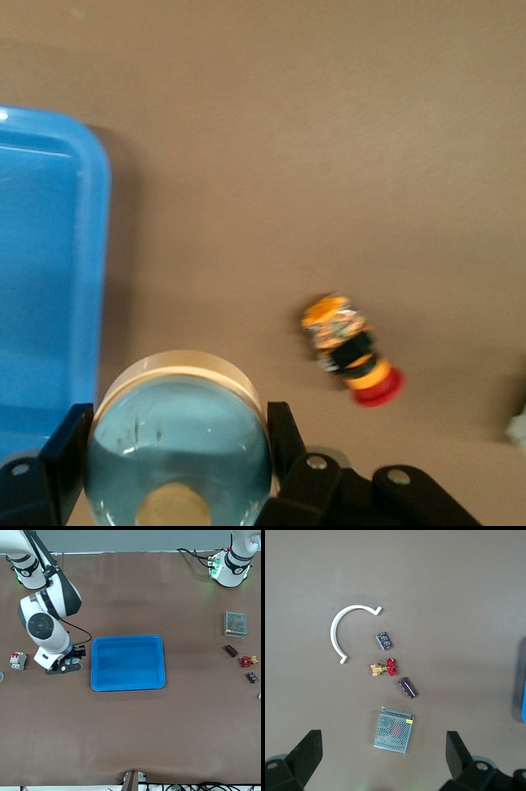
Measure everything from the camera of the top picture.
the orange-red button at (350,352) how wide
approximately 4.0cm
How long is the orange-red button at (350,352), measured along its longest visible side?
approximately 8.3cm
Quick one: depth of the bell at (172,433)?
approximately 11.9cm
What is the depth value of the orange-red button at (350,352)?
approximately 28.3cm
